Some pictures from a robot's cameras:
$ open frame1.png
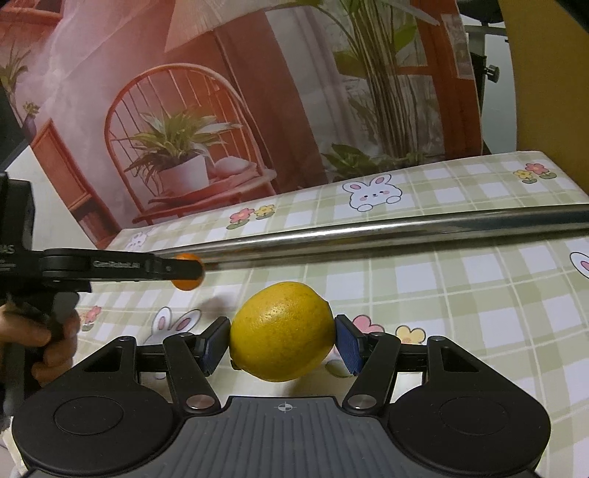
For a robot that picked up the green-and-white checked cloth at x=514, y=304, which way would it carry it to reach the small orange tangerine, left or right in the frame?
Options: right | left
left
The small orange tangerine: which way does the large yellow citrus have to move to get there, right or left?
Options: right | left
left
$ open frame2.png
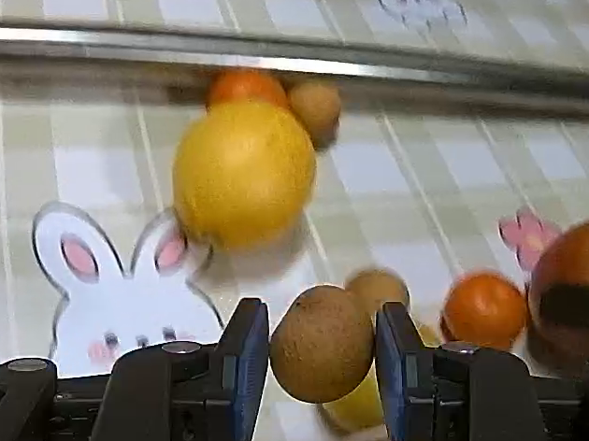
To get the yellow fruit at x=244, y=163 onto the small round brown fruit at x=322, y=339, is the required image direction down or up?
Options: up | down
down
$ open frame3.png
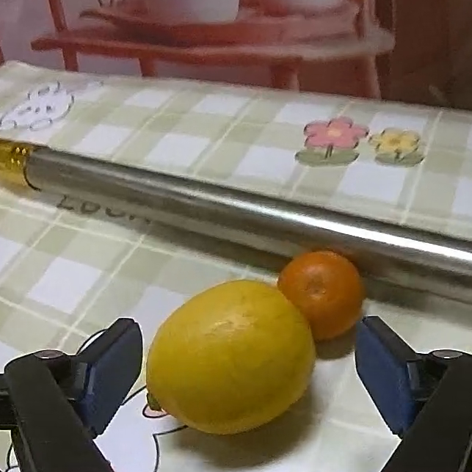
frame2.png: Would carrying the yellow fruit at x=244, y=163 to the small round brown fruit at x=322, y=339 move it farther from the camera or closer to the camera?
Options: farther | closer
closer
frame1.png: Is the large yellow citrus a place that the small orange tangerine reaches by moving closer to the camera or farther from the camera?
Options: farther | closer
closer
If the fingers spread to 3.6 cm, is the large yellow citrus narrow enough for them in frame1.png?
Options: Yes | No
No
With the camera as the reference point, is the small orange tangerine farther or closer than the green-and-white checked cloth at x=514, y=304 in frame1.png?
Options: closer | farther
farther
